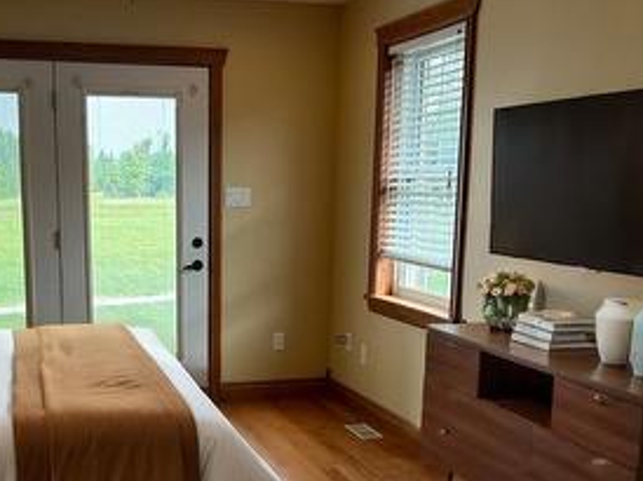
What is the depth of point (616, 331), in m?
2.927
